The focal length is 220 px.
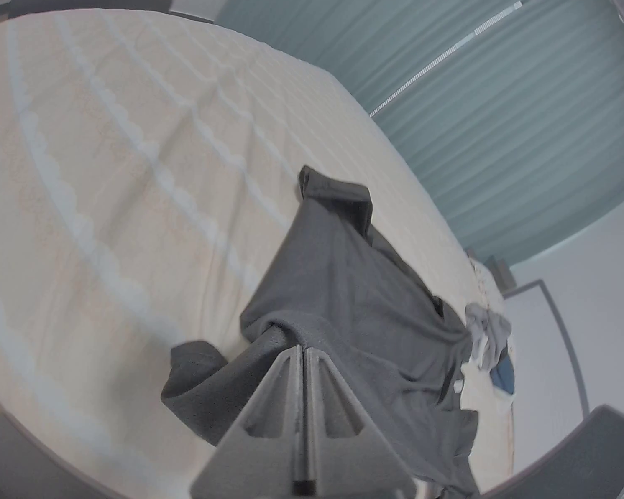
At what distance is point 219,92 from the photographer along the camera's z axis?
0.232 metres

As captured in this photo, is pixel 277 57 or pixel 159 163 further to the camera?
pixel 277 57

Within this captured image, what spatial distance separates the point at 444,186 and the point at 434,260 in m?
1.142

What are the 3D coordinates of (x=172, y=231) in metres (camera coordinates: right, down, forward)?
(-0.097, -0.012, 0.134)

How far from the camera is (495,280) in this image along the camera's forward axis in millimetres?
1422

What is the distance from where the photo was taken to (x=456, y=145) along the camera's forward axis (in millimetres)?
1214

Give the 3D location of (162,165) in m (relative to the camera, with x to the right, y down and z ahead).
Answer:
(-0.120, -0.067, 0.144)

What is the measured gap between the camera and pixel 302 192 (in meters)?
0.255

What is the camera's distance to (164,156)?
0.148m

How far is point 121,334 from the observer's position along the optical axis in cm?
8.9

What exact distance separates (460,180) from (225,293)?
1.708 metres

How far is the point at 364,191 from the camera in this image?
0.256m

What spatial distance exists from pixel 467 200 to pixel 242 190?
1726mm

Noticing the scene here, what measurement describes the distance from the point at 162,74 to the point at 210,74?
0.084m

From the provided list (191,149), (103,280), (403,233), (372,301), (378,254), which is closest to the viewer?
(103,280)

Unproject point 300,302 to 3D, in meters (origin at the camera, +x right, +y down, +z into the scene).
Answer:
(-0.009, 0.043, 0.175)

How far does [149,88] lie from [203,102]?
0.209 ft

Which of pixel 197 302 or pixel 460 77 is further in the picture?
pixel 460 77

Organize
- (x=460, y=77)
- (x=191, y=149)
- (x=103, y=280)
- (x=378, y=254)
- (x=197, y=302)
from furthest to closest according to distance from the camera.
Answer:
(x=460, y=77) → (x=378, y=254) → (x=191, y=149) → (x=197, y=302) → (x=103, y=280)

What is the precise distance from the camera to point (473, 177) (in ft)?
4.199

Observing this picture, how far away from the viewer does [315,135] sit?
1.228 feet

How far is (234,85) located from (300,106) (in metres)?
0.169

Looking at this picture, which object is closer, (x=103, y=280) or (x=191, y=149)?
(x=103, y=280)
